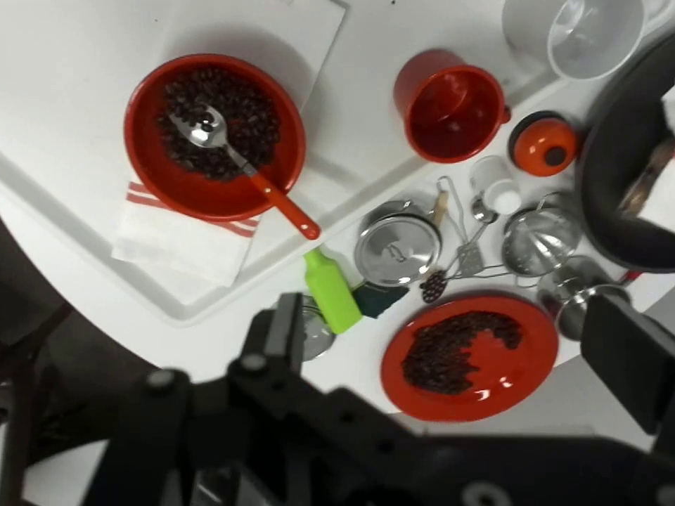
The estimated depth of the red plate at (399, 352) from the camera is 66.8 cm.
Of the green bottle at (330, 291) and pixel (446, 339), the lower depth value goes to the green bottle at (330, 291).
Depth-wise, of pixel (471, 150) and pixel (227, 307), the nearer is pixel (471, 150).
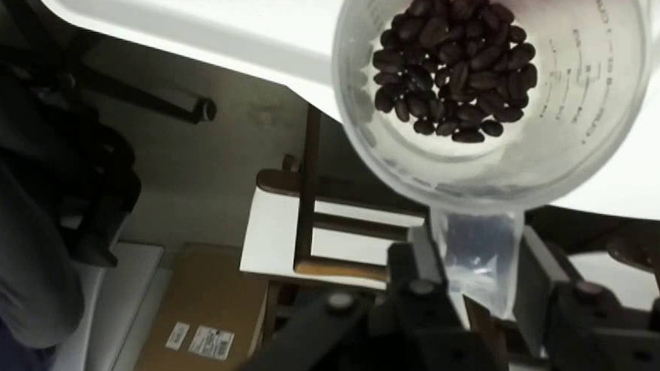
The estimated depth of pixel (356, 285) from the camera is 112.4 cm.
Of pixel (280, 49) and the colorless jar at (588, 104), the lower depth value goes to the colorless jar at (588, 104).
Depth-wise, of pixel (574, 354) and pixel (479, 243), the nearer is pixel (574, 354).
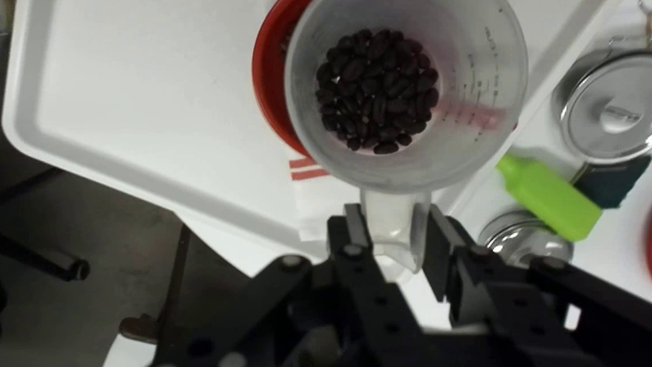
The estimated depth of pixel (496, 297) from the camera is 10.1 cm.
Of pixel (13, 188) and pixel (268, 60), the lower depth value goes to pixel (268, 60).
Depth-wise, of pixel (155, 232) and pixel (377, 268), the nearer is pixel (377, 268).
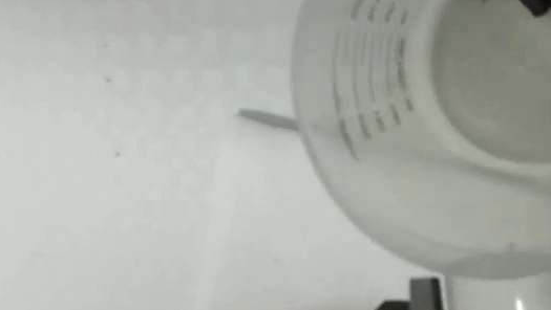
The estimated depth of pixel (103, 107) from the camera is 29.1 cm.
